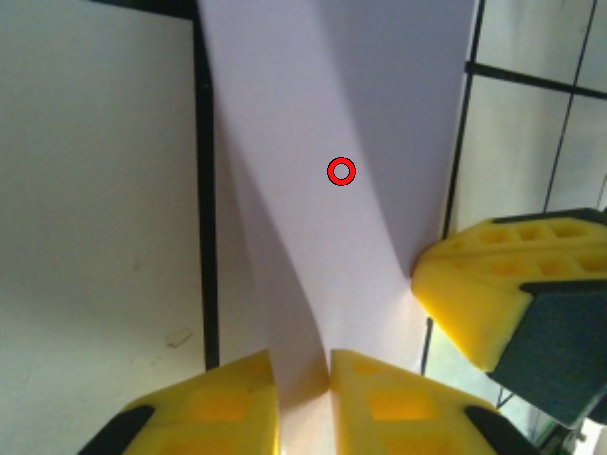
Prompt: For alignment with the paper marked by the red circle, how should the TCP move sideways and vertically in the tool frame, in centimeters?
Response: right: 1.0 centimeters and up: 4.0 centimeters

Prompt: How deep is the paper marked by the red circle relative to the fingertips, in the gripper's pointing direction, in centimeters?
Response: 3.2 centimeters

